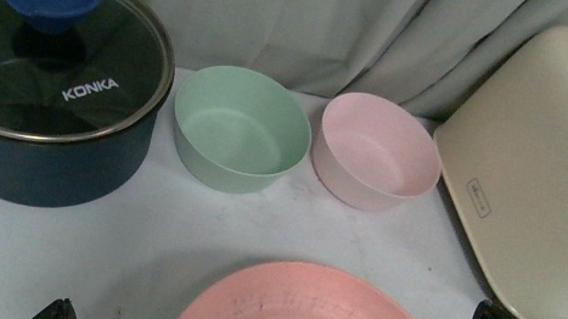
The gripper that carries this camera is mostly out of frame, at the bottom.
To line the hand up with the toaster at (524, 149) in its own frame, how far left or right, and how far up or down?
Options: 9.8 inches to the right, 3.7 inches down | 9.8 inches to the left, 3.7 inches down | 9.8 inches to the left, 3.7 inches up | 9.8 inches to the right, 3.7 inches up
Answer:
9.8 inches to the right, 3.7 inches down
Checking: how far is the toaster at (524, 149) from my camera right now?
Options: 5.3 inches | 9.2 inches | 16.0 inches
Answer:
16.0 inches
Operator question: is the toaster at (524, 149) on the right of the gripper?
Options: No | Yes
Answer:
Yes
